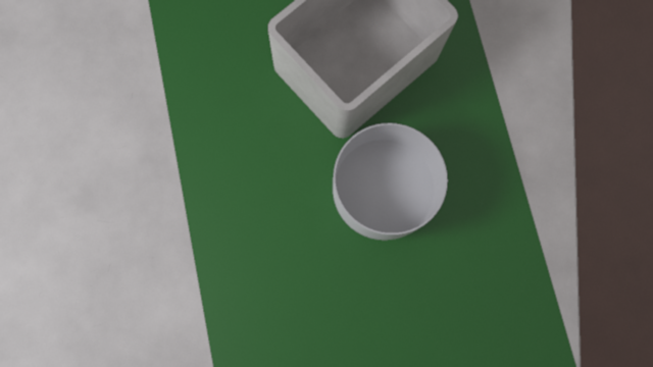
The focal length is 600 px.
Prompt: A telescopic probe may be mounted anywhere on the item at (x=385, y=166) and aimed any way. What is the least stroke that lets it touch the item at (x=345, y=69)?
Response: About 1.2 cm

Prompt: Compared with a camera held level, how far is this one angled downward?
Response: About 78 degrees

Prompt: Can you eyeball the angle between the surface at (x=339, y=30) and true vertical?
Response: About 90 degrees

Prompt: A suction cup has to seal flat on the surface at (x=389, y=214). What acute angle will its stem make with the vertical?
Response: About 0 degrees

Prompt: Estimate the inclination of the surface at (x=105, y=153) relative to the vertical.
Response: About 90 degrees

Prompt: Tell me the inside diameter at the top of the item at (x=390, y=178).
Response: About 8.9 cm

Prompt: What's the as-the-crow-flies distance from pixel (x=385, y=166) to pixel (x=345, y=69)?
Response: About 9.6 cm

